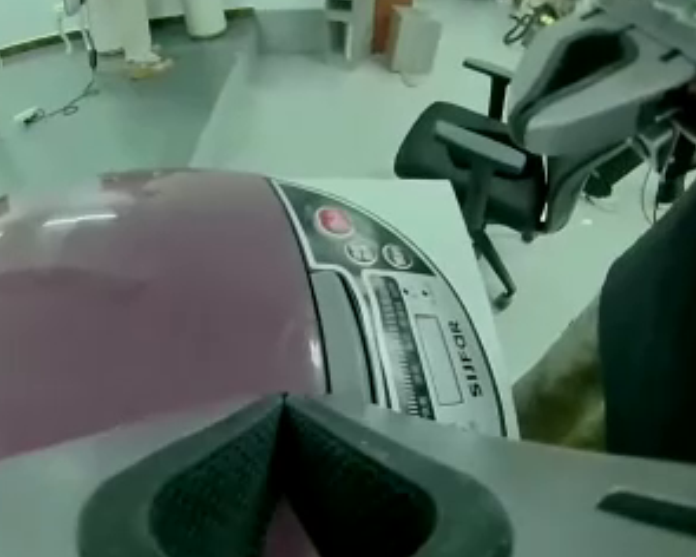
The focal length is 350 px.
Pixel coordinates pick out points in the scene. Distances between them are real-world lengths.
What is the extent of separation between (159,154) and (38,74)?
1.76 m

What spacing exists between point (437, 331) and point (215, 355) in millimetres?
92

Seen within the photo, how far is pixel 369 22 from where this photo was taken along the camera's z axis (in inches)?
84.56

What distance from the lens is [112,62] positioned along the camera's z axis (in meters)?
1.77

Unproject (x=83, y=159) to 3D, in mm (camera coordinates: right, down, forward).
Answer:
(-1161, -508, 1235)

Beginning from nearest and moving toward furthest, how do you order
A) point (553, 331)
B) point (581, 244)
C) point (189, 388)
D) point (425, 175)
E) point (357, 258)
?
1. point (189, 388)
2. point (357, 258)
3. point (425, 175)
4. point (553, 331)
5. point (581, 244)

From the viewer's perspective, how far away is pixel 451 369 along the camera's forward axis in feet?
0.48

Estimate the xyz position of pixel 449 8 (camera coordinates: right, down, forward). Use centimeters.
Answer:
(121.6, -282.3, 317.9)

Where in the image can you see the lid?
[79, 331]

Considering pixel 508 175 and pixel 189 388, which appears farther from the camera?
pixel 508 175

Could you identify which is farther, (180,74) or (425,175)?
(180,74)

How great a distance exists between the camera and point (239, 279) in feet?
0.43

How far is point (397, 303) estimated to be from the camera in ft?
0.51

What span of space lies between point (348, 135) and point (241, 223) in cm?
182.9

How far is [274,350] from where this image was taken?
0.414 ft

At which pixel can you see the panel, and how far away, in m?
(404, 317), 0.154 m

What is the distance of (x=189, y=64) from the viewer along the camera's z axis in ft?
5.72

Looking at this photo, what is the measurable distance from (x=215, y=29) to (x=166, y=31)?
0.49m

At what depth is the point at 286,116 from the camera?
1864 mm
